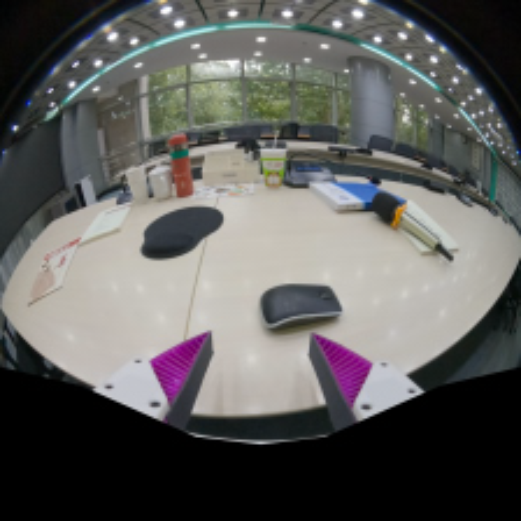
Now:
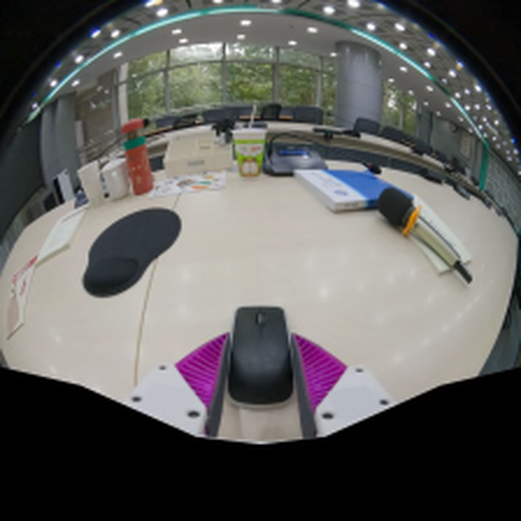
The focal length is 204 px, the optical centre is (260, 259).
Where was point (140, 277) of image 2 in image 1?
[195, 247]
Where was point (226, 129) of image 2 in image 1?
[254, 148]
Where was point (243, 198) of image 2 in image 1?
[269, 202]
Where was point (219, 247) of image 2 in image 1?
[254, 231]
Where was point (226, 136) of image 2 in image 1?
[254, 154]
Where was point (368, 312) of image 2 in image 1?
[358, 270]
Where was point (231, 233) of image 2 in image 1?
[261, 223]
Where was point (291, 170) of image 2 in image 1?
[307, 183]
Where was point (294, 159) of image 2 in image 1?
[309, 174]
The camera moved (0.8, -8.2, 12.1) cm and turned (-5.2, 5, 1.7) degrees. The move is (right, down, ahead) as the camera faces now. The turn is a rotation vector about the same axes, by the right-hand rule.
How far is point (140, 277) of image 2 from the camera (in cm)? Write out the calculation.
Same point in image 1: (195, 247)
Lens distortion: too large to triangulate
Depth by eye ~ 25.8 cm
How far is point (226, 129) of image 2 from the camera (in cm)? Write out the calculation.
Same point in image 1: (254, 148)
Lens distortion: too large to triangulate
Depth by eye ~ 54.3 cm
